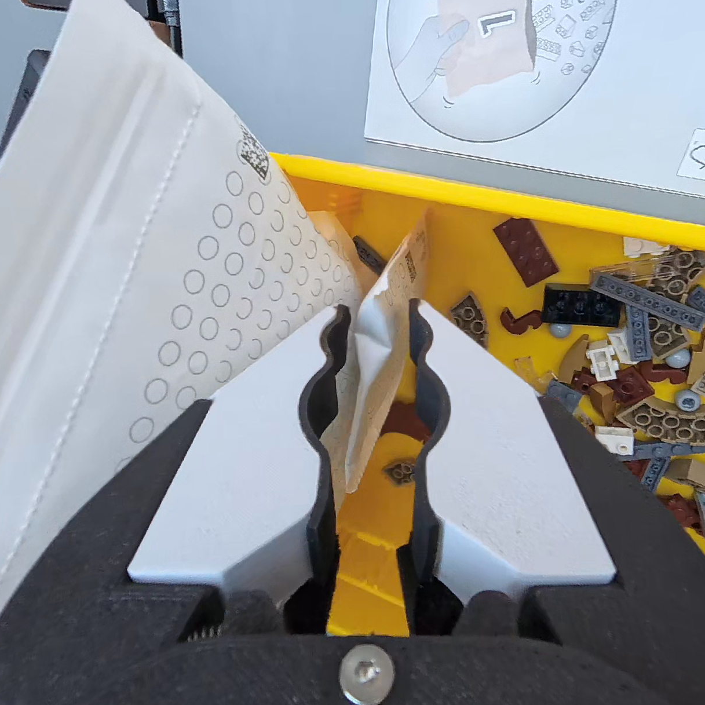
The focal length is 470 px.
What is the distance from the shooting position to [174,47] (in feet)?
0.82

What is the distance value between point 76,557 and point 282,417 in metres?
0.04

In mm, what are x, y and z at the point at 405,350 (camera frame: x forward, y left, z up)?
(166, -20, 1)

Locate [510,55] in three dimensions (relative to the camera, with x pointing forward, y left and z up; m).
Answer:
(0.183, -0.064, 0.119)

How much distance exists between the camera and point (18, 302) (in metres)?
0.08

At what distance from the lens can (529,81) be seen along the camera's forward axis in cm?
18.4

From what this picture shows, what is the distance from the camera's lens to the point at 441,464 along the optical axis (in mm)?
79

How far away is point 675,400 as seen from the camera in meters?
0.21

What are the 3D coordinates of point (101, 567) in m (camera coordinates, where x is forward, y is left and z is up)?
(0.068, 0.035, -0.030)

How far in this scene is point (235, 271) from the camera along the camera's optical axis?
12.3 cm

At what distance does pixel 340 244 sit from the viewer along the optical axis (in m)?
0.18

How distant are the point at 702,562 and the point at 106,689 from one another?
2.98 inches

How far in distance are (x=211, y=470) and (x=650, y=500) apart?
7.2 centimetres

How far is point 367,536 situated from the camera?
0.27 metres

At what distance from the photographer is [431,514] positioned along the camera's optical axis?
71 mm
